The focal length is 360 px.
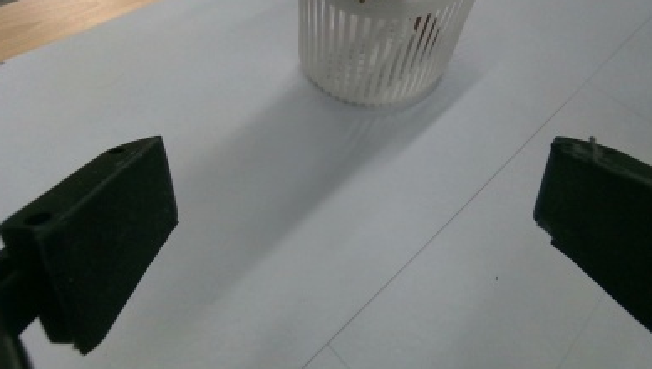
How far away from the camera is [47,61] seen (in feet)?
0.895

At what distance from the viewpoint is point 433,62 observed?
0.252 meters

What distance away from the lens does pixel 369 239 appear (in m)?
0.221

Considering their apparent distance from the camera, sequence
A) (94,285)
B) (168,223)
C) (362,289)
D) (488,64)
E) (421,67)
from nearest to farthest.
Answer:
(94,285)
(168,223)
(362,289)
(421,67)
(488,64)

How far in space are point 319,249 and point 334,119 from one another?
9.9 centimetres

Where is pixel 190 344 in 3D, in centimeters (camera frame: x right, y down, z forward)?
(-6.9, 8.1, 18.5)

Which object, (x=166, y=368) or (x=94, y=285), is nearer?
(x=94, y=285)

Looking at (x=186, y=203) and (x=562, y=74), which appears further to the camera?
(x=562, y=74)

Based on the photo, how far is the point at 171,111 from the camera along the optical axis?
25.8cm

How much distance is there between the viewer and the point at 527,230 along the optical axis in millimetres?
231

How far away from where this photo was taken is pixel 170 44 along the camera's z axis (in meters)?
0.292

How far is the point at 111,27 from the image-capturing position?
0.297 meters

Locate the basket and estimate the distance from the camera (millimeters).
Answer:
(388, 39), 218 millimeters

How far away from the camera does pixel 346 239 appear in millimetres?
220

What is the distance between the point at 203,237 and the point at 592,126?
0.299m

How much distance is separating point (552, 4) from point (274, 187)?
1.132ft

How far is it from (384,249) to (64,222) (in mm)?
181

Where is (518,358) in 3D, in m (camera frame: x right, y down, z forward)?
(0.103, 0.093, 0.192)
